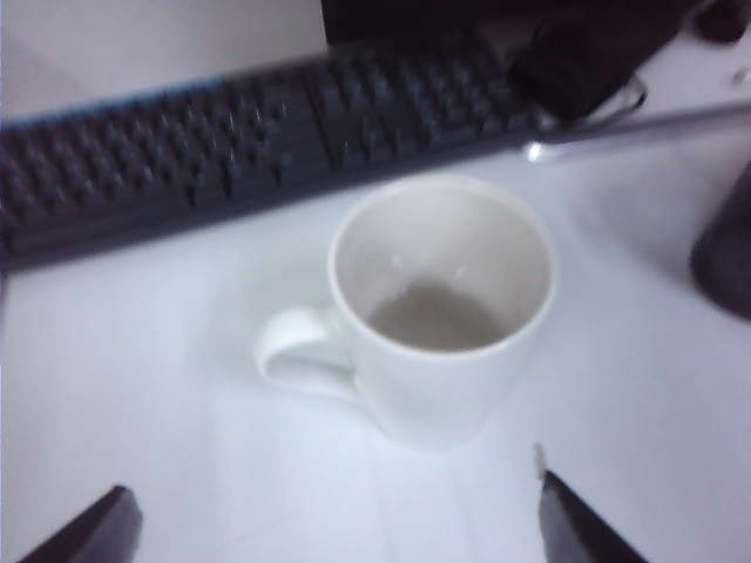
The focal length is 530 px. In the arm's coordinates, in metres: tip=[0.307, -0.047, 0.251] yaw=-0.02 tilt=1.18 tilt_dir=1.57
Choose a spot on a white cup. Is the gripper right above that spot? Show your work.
White cup: pixel (440, 311)
Spot straight below the gripper: below the image
Offset right in the image ≈ 0.032 m
Offset up in the image ≈ 0.137 m
Image right, in the arm's axes = (cos(yaw), sin(yaw)) = (cos(-0.02), sin(-0.02)) = (1.000, -0.020)
Image up, in the arm's axes = (-sin(yaw), cos(yaw)) = (0.020, 1.000)
Move = offset right × image right + offset up × image up = 0.032 × (1.000, -0.020) + 0.137 × (0.020, 1.000) = (0.035, 0.136) m
Goal = tip + move = (0.307, -0.047) + (0.035, 0.136) = (0.342, 0.089) m
Distance to move = √(0.035² + 0.136²) = 0.140 m
Lined up (within 0.02 m)? 0.140 ≥ 0.02, so no
